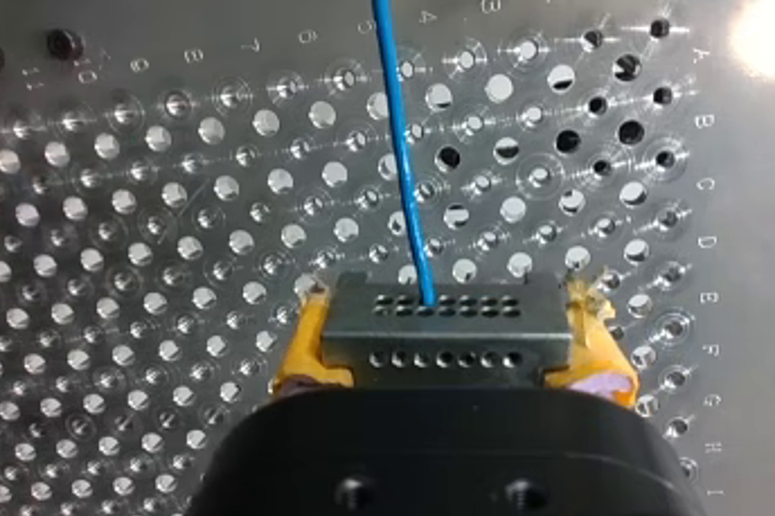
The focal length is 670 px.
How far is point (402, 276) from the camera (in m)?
0.25
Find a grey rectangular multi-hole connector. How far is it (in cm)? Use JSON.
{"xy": [490, 339], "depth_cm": 11.5}
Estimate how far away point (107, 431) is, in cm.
28.5
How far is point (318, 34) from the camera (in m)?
0.22
